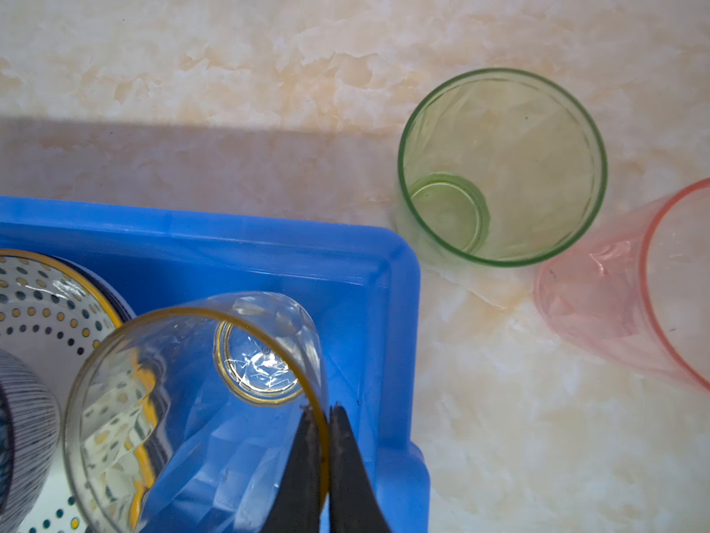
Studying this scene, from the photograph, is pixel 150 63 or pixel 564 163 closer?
pixel 564 163

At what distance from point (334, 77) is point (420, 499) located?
255mm

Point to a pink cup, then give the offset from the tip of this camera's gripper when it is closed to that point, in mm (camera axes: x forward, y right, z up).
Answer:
(670,286), offset (122, 214, 35)

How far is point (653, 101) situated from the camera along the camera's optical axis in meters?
0.23

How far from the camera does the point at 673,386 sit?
0.21m

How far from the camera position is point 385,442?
0.371 feet

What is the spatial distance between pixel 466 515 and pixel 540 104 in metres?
0.22

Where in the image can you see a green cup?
(502,166)

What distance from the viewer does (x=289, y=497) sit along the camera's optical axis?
2.44 inches

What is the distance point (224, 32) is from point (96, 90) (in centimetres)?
12.3

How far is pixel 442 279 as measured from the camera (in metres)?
0.22

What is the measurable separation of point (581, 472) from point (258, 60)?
14.02 inches

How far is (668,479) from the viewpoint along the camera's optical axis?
205mm

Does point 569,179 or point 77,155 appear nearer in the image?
point 569,179

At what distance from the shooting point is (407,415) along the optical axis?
0.375ft

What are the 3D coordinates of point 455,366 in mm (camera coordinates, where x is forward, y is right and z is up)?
(211, 65, -62)

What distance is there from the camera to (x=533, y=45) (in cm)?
23.8

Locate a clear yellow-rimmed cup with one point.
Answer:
(195, 391)

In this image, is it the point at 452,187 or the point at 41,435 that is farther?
the point at 452,187

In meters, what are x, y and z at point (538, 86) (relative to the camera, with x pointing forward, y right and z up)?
(0.139, 0.080, 0.075)
